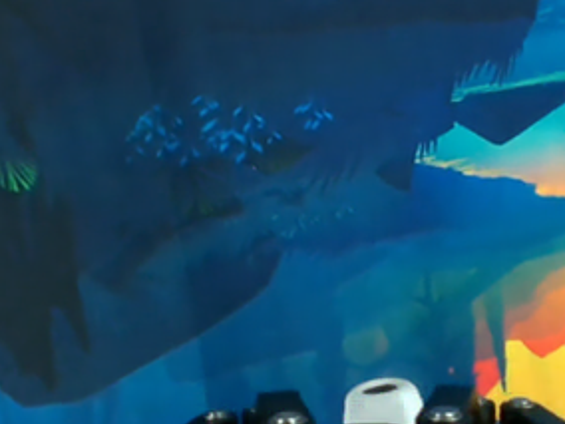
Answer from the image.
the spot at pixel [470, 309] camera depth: 18.3 in
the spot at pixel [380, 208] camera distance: 18.2 in
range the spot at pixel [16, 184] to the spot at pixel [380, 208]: 7.3 in
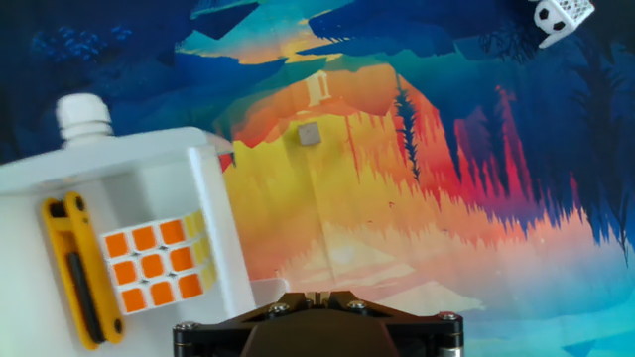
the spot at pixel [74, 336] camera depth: 13.9 in
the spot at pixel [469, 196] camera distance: 18.3 in
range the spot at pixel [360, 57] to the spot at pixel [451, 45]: 3.7 in
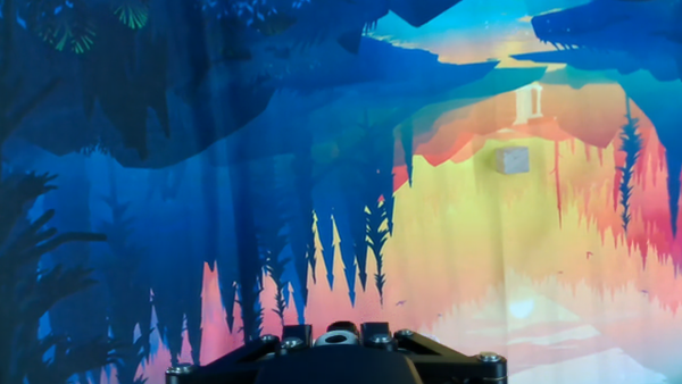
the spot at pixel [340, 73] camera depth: 18.2 in
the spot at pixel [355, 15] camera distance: 17.9 in
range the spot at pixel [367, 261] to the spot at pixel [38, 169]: 12.3 in
